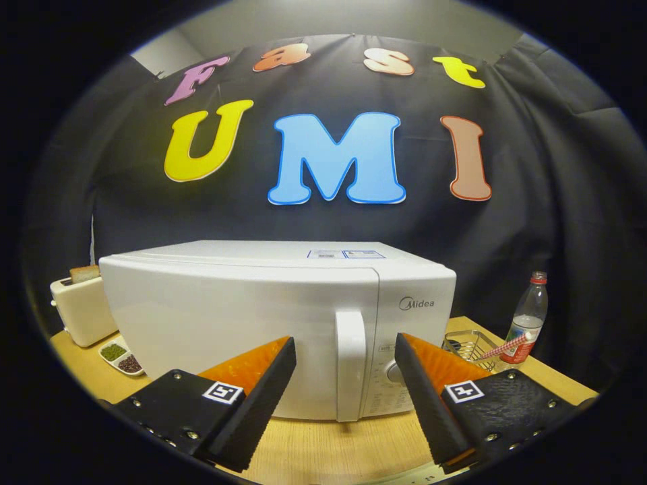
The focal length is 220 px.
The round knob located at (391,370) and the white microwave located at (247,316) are 13.8 centimetres apart.
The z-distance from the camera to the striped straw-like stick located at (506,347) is 17.7 centimetres.
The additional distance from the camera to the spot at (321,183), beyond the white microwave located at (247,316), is 34.9 centimetres.
